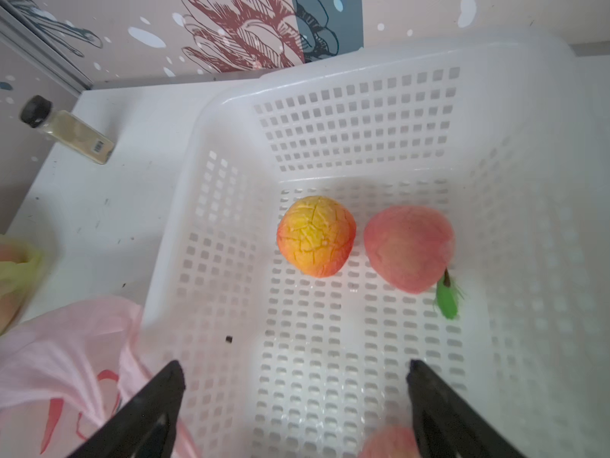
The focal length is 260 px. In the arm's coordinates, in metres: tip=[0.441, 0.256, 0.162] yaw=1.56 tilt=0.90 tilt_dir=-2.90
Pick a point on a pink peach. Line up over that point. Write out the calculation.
Pink peach: at (407, 247)
Where the gripper would land: (345, 355)
Error right in the image: about 0.056 m
Error up in the image: about 0.067 m
Image right, in the arm's axes = (cos(yaw), sin(yaw)) = (cos(1.56), sin(1.56)) = (0.011, 1.000)
Image up, in the arm's axes = (-sin(yaw), cos(yaw)) = (-1.000, 0.011)
Move = error right * image right + error up * image up = 0.056 * (0.011, 1.000) + 0.067 * (-1.000, 0.011) = (-0.066, 0.057) m
Goal = tip + move = (0.441, 0.256) + (-0.066, 0.057) = (0.375, 0.313) m
Length of the move = sqrt((-0.066)^2 + 0.057^2) = 0.087 m
Lined up before moving (within 0.02 m)? 0.087 >= 0.02, so no
